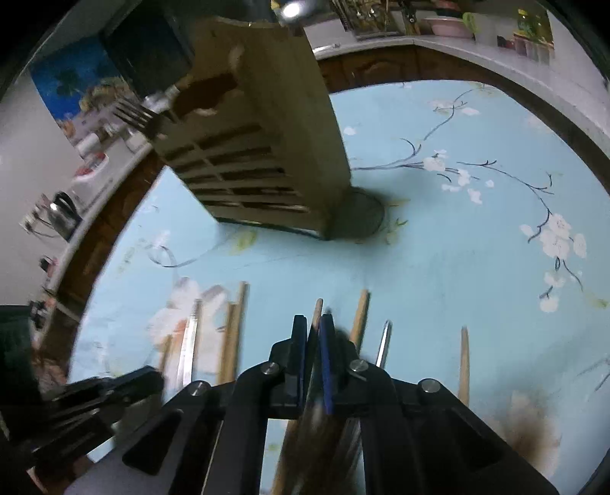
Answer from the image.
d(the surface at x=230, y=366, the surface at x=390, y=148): 9.7 in
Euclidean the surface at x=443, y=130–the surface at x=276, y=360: 11.0 in
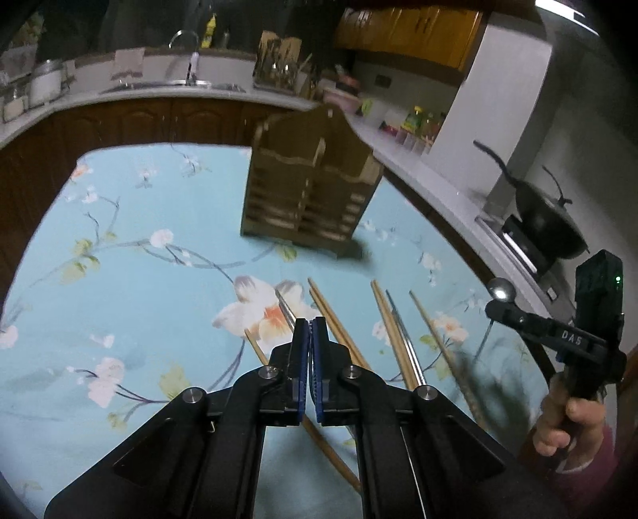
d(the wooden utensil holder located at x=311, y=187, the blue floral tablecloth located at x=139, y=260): 8.4 in
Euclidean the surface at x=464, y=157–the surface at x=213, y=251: 36.8 in
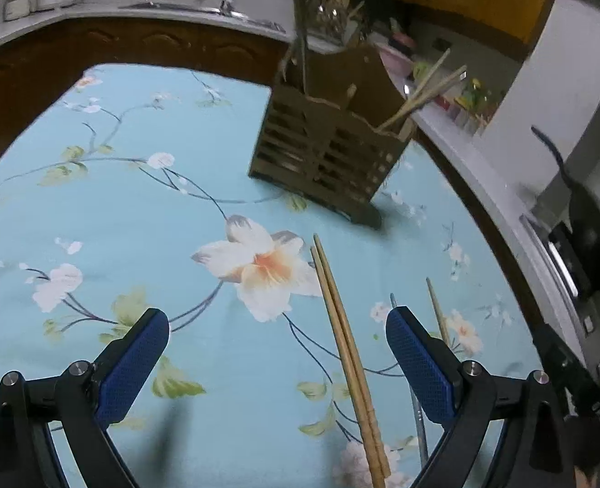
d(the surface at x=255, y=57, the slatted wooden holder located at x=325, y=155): 42.0 in
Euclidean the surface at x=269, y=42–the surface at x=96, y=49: 32.2 in
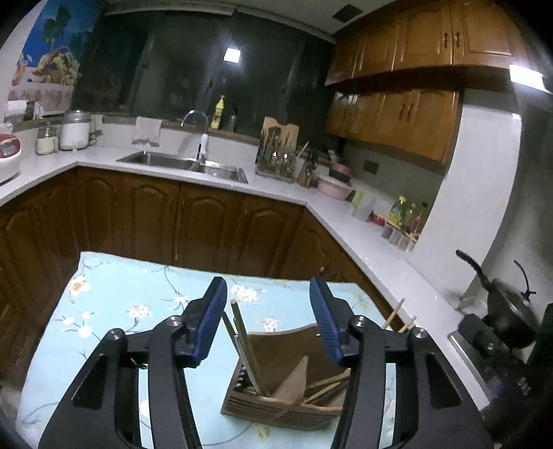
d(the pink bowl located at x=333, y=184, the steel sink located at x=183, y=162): 43.0 in
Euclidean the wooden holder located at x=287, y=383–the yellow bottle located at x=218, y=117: 63.5 in
